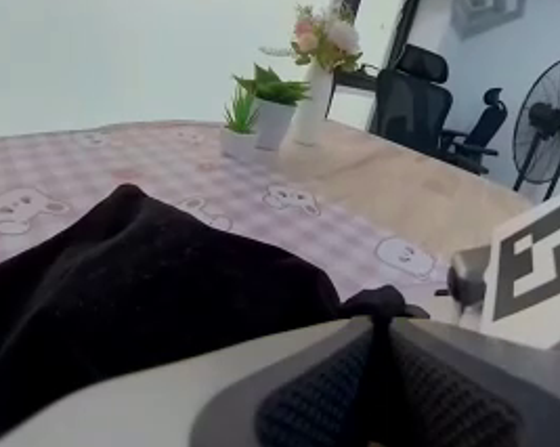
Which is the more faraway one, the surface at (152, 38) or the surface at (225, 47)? The surface at (225, 47)
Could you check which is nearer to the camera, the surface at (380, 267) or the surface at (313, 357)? The surface at (313, 357)
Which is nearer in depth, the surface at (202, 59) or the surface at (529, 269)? The surface at (529, 269)
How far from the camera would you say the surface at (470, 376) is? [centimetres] 6.6 cm
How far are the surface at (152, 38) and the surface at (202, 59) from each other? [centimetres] 21.4 cm
